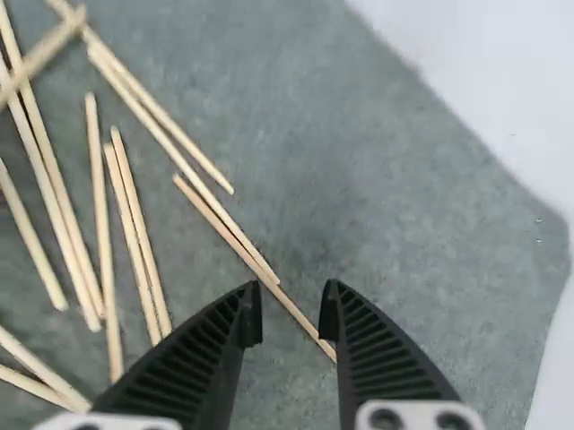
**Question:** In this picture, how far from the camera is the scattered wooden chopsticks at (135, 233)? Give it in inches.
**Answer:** Roughly 10.2in.

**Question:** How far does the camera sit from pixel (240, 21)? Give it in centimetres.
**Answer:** Roughly 32.3cm.

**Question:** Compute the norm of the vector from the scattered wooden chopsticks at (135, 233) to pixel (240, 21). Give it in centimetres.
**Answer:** Roughly 18.6cm.

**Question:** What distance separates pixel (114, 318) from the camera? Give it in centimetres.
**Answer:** Roughly 24.2cm.

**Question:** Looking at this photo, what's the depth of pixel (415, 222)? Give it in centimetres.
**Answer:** Roughly 40.2cm.

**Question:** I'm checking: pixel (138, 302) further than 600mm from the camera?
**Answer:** Nope.

